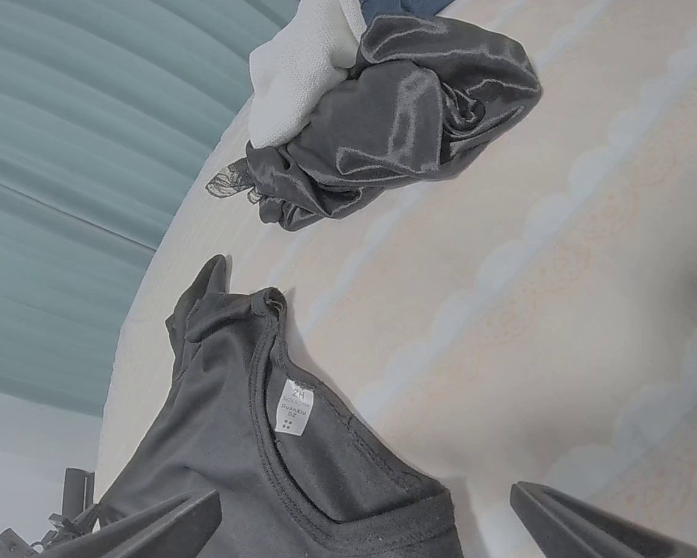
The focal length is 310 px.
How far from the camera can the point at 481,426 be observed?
0.093 meters

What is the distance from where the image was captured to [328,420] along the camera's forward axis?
0.145 m

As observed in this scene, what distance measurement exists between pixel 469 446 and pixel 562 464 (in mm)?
32

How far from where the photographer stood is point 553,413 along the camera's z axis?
3.10 inches

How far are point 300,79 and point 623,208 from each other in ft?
0.729

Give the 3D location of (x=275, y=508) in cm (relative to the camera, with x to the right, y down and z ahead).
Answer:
(-4.1, 12.2, 14.0)

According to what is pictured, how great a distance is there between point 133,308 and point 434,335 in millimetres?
1366

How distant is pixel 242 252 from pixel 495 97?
26.7cm

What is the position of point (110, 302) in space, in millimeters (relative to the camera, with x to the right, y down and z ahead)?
(-1364, 86, 1554)

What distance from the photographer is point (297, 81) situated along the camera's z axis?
0.727 ft

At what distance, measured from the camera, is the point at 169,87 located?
113.6cm

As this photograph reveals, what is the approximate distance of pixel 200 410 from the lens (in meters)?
0.242

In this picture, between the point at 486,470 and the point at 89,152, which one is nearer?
the point at 486,470

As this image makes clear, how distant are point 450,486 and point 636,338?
0.077 m

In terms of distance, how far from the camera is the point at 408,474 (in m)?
0.105

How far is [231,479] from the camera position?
17.7 cm

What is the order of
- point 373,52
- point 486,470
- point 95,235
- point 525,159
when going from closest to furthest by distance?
1. point 486,470
2. point 525,159
3. point 373,52
4. point 95,235

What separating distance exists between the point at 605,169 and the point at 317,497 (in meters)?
0.184

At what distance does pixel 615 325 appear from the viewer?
76 millimetres

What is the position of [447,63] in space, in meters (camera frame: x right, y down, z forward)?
(0.049, -0.114, 0.146)

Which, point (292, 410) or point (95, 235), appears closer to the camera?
point (292, 410)

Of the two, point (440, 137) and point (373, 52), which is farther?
point (373, 52)

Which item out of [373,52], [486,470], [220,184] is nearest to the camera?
[486,470]
